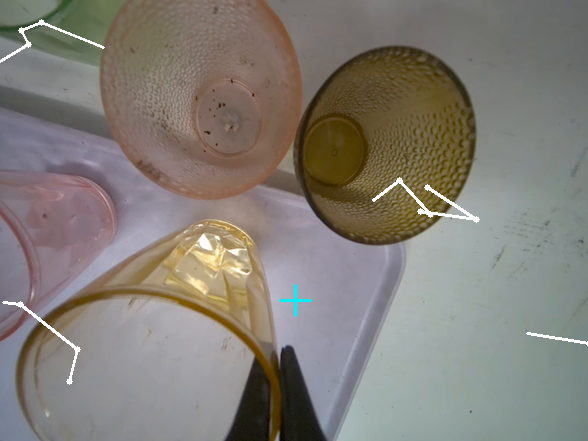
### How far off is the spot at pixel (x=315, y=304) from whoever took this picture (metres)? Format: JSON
{"answer_m": 0.202}

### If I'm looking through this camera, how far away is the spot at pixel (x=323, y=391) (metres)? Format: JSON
{"answer_m": 0.224}

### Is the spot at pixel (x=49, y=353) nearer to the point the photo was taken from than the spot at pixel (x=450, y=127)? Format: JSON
{"answer": true}

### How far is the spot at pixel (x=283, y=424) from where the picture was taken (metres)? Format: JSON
{"answer_m": 0.065}

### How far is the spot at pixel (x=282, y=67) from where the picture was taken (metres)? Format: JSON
{"answer_m": 0.097}

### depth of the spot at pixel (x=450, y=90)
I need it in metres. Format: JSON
{"answer_m": 0.102}

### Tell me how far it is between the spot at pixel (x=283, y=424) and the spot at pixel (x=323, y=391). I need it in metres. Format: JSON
{"answer_m": 0.185}

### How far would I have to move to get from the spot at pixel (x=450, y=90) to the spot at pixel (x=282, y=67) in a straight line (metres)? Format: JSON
{"answer_m": 0.067}

